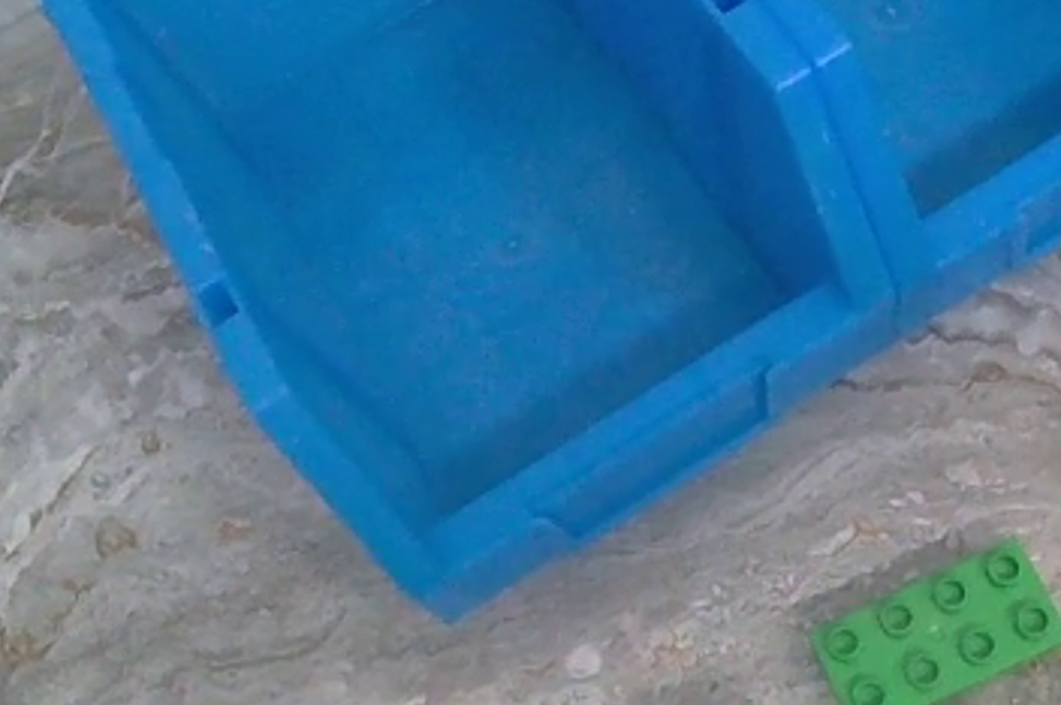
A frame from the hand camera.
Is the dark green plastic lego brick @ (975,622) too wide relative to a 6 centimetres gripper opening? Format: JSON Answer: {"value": false}
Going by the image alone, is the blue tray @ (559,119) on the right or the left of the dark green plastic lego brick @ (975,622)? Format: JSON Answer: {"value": "left"}
